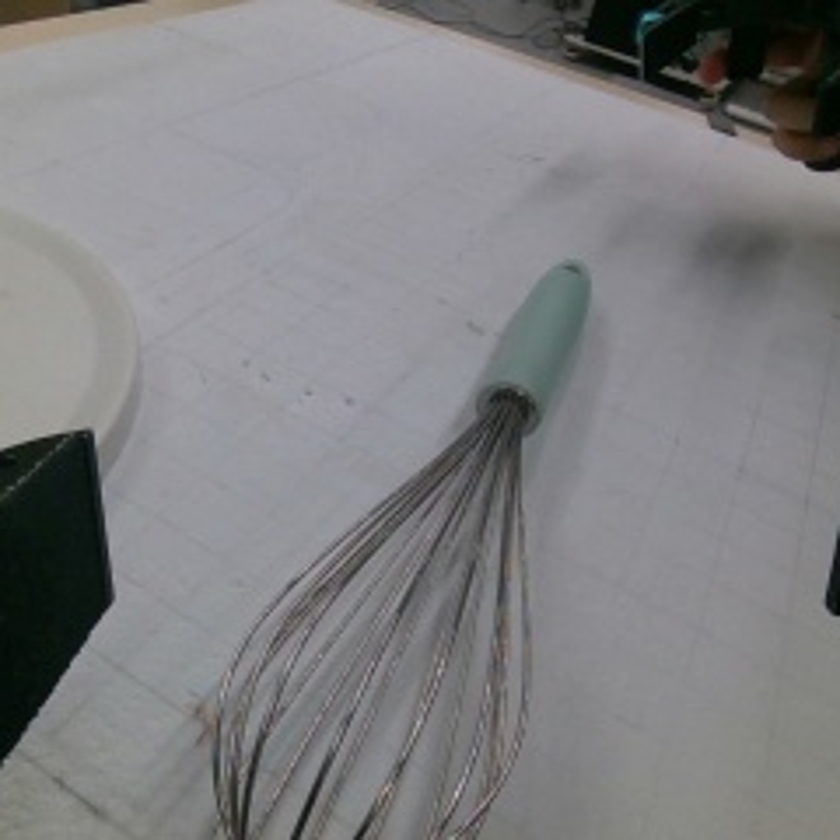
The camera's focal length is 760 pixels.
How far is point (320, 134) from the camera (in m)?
0.438
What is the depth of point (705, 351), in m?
0.324
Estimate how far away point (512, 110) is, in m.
0.533
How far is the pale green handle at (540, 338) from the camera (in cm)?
27.1
